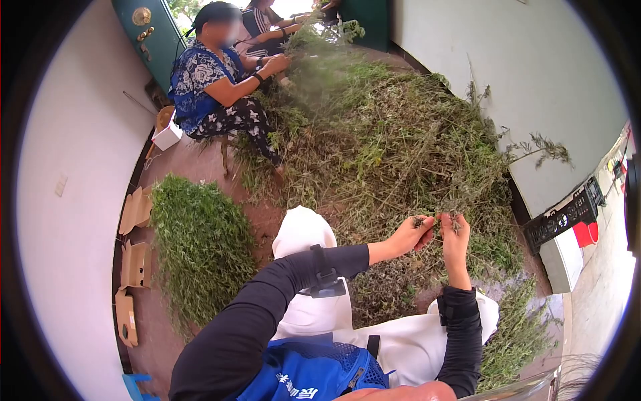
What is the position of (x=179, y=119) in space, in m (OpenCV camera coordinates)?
(-0.824, -0.474, 0.827)

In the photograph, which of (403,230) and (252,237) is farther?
(252,237)

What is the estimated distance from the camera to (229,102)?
2.516 ft

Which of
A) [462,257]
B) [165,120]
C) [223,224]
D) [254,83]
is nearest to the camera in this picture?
[462,257]

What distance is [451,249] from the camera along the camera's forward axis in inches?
12.11

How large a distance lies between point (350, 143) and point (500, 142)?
0.894m

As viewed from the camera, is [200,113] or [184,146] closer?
[200,113]

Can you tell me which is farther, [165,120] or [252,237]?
[165,120]

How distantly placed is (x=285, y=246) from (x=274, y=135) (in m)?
0.659

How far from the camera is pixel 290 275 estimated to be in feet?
1.095

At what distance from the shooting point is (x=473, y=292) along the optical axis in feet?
0.903

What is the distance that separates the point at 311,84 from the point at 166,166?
1.562 meters

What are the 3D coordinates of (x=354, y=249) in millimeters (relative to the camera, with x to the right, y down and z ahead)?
(47, 81, 374)

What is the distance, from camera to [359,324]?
68.8 centimetres

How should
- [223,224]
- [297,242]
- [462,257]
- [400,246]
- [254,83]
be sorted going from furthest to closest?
1. [223,224]
2. [254,83]
3. [297,242]
4. [400,246]
5. [462,257]

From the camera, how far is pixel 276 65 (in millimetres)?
794

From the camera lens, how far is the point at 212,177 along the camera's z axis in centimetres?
125.3

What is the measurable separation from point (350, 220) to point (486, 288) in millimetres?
778

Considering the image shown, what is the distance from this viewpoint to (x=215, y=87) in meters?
0.701

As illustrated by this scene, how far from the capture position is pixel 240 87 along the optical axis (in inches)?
29.41

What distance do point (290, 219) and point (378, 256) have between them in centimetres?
21.1

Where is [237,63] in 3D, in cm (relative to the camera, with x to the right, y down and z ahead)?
(-52.5, -81.3, 87.7)

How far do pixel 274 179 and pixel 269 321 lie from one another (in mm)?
970
